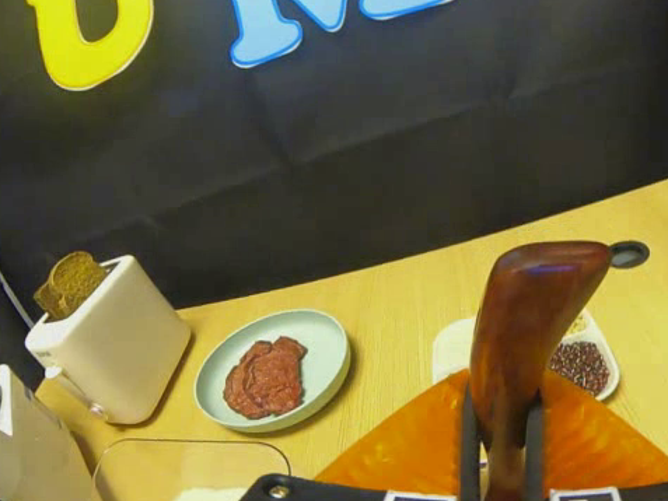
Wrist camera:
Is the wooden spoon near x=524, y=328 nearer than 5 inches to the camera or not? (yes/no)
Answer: yes
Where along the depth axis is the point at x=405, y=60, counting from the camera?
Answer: 21.5 inches
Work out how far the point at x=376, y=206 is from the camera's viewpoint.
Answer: 25.9 inches
